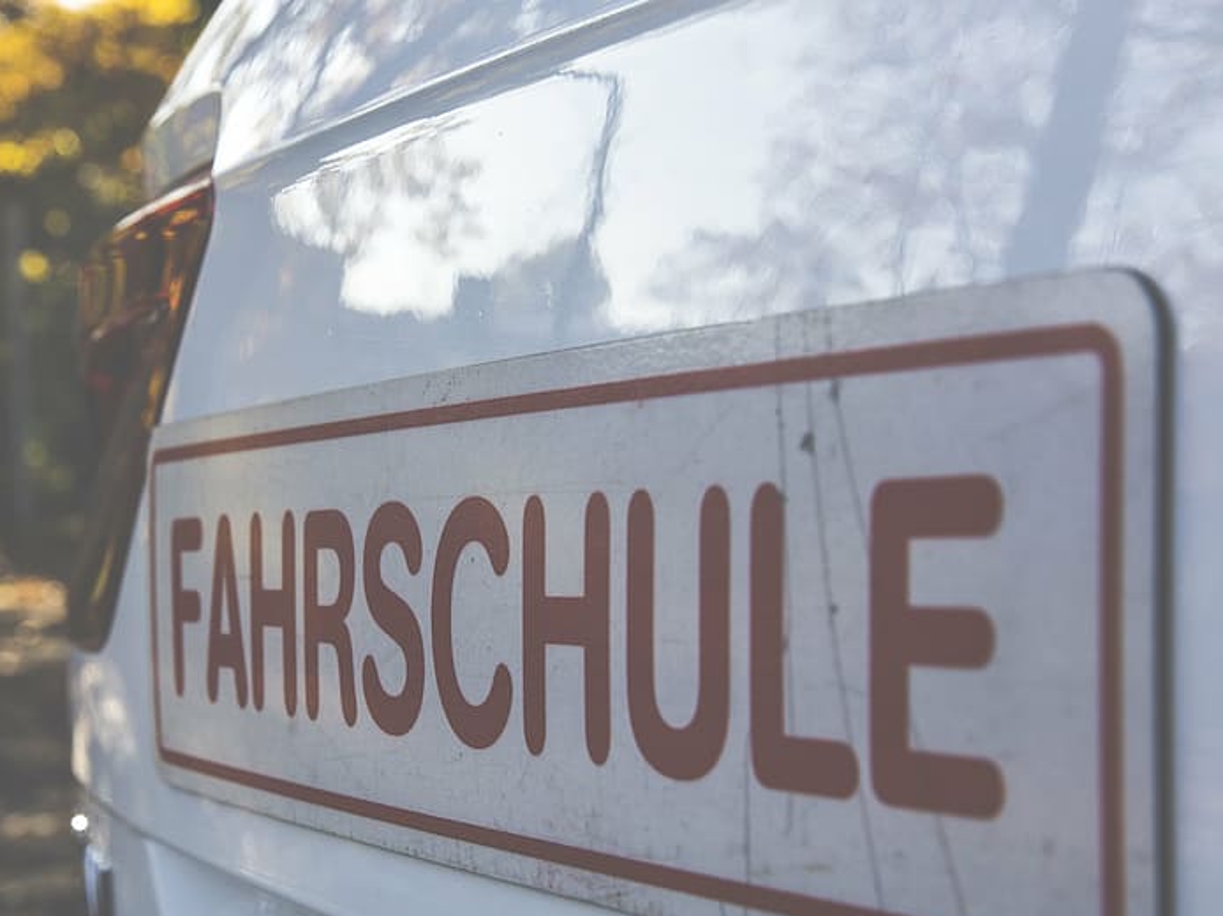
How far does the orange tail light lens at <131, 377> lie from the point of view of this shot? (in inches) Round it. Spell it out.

forty-nine inches

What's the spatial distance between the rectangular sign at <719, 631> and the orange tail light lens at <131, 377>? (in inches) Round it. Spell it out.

eighteen inches

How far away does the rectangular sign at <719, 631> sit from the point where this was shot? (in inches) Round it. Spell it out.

thirty-three inches

